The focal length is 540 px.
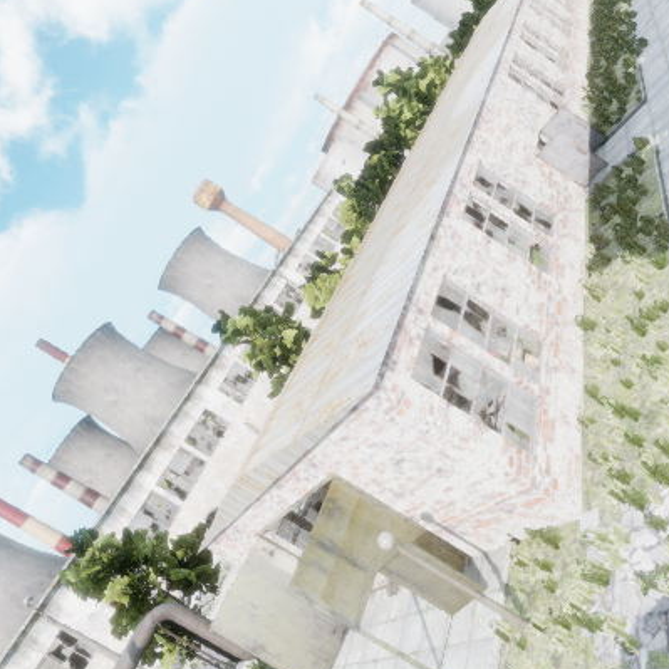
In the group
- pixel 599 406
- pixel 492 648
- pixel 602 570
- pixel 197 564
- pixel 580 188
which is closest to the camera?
pixel 602 570

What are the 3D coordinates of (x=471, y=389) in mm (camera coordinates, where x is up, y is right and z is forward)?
(-1887, 4758, 18879)

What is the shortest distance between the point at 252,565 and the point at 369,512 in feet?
19.1

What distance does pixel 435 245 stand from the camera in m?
13.8

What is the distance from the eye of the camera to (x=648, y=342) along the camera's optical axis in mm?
12067

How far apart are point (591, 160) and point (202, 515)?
116 ft

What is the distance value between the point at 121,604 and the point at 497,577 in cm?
1585

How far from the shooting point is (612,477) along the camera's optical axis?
10365 mm

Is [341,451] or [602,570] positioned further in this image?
[341,451]

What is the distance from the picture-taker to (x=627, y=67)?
23.3 metres

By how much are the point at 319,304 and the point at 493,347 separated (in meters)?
17.5

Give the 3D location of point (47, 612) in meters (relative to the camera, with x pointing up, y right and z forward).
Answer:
(-17.37, -17.98, 33.74)

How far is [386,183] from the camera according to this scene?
43.7 meters

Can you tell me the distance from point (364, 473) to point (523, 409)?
4.38 metres

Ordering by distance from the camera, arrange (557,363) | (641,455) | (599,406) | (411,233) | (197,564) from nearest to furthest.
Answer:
(641,455) → (599,406) → (557,363) → (411,233) → (197,564)

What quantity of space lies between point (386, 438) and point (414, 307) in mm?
2990

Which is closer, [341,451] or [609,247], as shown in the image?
[341,451]

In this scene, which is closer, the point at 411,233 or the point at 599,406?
the point at 599,406

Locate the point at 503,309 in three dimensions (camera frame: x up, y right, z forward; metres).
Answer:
(0.66, 4.25, 13.64)

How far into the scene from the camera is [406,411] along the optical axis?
10508mm

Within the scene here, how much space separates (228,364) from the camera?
49.2 metres

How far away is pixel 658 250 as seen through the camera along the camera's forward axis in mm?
13406

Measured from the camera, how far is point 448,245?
14.1 m
